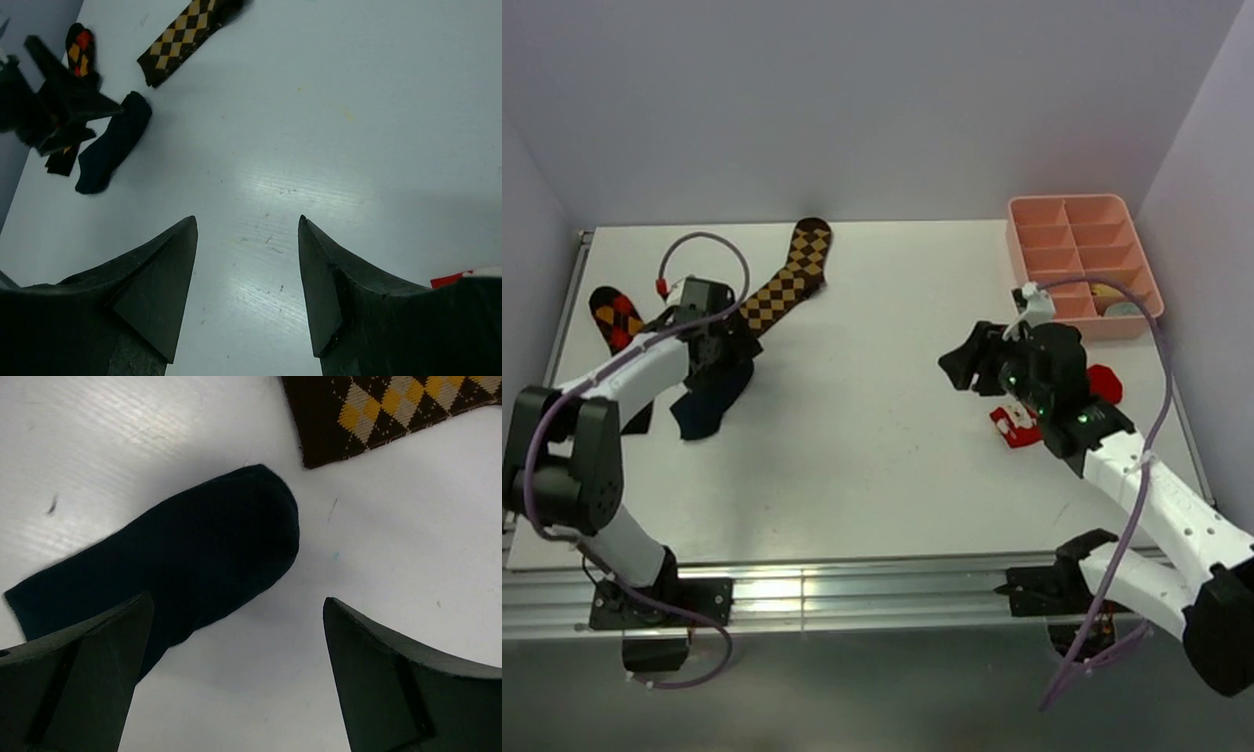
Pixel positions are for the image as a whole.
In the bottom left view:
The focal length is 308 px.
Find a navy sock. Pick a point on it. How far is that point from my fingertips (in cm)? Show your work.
Where the fingertips would meet: pixel (237, 602), depth ≈ 14.9 cm
Navy sock: pixel (180, 556), depth ≈ 17.8 cm
Ahead = object depth - fingertip depth = 17.8 - 14.9 = 2.9 cm
Right of the fingertips ≈ -3.4 cm
Down from the fingertips ≈ -2.3 cm
Straight-line distance = √(ahead² + right² + down²) = √(2.9² + (-3.4)² + (-2.3)²) = 5.0 cm
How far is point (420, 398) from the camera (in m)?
0.182
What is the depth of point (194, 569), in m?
0.183
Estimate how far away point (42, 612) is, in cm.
16.9
